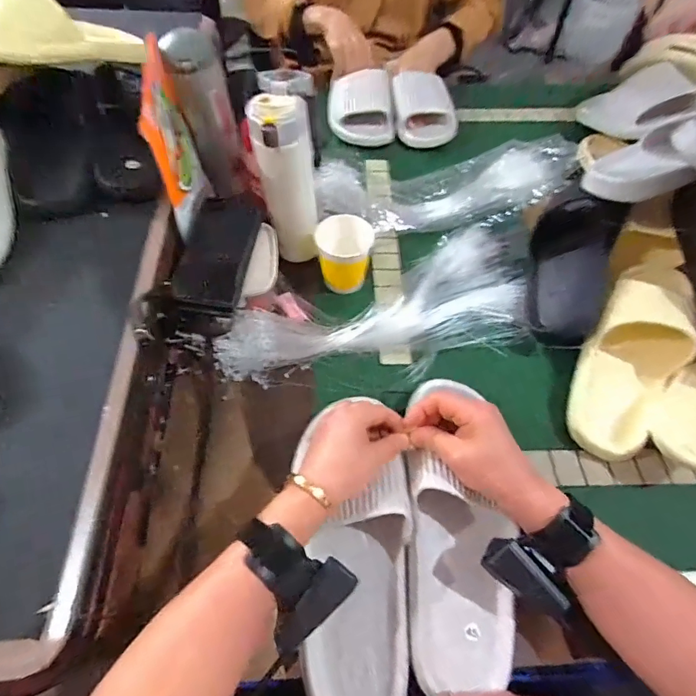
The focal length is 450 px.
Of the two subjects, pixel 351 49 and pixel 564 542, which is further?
pixel 351 49

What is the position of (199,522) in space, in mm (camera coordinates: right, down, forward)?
(-150, 176, 450)

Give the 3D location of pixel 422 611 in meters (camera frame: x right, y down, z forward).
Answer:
(0.066, 0.234, 0.396)

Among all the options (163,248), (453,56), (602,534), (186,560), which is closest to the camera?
(602,534)

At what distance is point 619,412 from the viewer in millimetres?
498

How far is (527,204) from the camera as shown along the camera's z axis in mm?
692

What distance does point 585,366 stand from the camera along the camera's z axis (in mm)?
516

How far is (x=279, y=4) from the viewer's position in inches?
32.72

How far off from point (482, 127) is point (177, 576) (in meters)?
0.81

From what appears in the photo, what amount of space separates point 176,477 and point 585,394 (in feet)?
1.52

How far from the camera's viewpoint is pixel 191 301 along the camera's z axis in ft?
1.66

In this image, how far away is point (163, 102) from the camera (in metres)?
0.50

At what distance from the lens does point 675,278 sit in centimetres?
53.5

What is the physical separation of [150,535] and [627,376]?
54.0cm

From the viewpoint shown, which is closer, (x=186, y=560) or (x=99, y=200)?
(x=186, y=560)

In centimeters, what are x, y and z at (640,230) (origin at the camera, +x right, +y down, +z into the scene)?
(37.7, -15.1, 57.6)

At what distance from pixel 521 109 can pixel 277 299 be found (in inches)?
25.26

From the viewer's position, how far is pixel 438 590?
16.12 inches

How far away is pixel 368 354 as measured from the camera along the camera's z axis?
0.55m

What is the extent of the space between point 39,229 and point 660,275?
0.73 metres

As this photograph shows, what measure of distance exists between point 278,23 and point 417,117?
1.125 ft

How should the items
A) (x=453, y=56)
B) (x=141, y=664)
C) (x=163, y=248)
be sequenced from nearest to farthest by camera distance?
(x=141, y=664) → (x=163, y=248) → (x=453, y=56)

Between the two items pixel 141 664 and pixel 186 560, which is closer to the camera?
pixel 141 664
